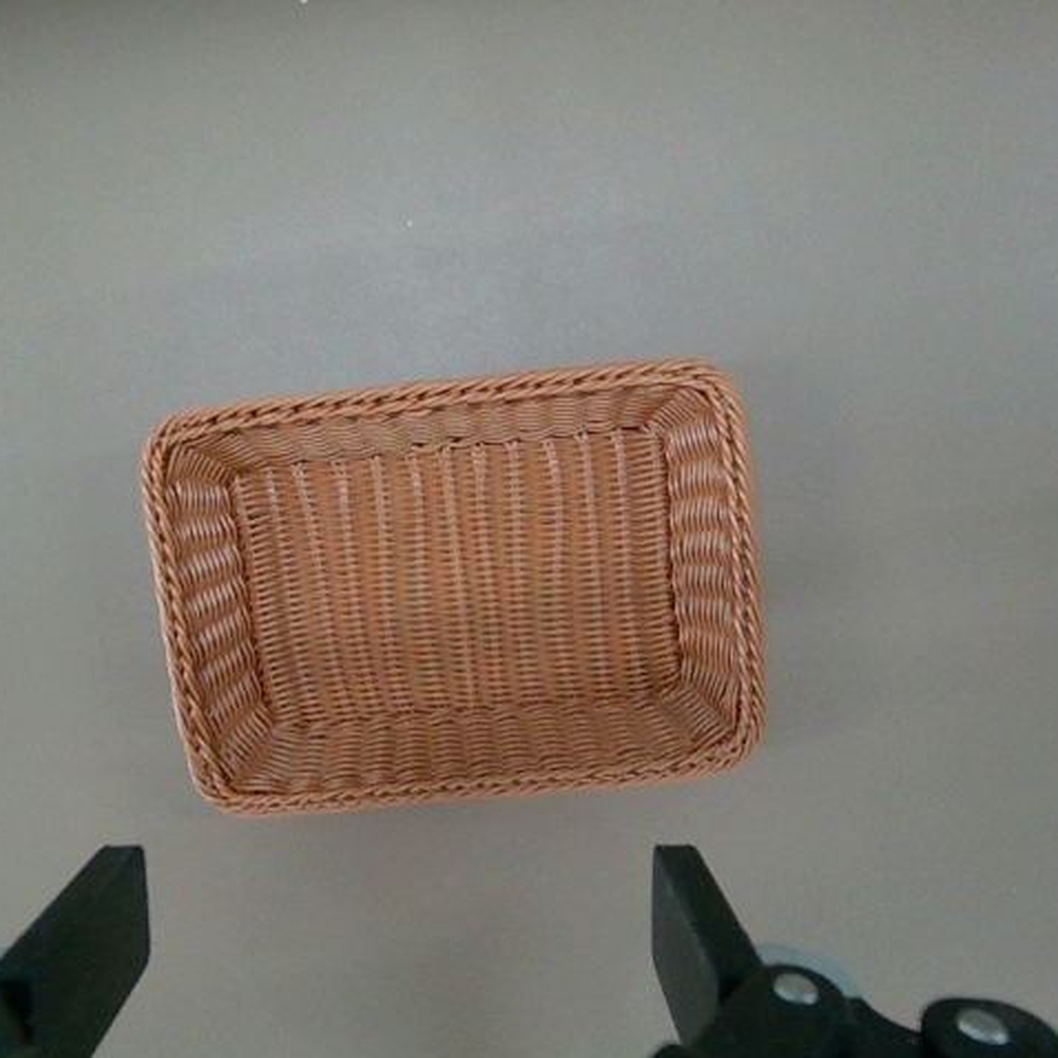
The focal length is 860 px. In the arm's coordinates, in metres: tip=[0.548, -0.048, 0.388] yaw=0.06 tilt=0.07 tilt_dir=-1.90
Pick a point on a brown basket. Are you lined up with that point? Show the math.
Brown basket: pixel (441, 587)
Spot straight below the gripper: (457, 544)
Offset right in the image ~ -0.011 m
Offset up in the image ~ -0.027 m
Image right, in the arm's axes = (cos(yaw), sin(yaw)) = (cos(0.06), sin(0.06)) = (0.998, 0.060)
Image up, in the arm's axes = (-sin(yaw), cos(yaw)) = (-0.060, 0.998)
Move = offset right * image right + offset up * image up = -0.011 * (0.998, 0.060) + (-0.027) * (-0.060, 0.998) = (-0.009, -0.028) m
Target = tip + move = (0.548, -0.048) + (-0.009, -0.028) = (0.539, -0.076) m
Length of the move = sqrt((-0.009)**2 + (-0.028)**2) = 0.029 m
Lined up (within 0.02 m)? 0.029 >= 0.02, so no
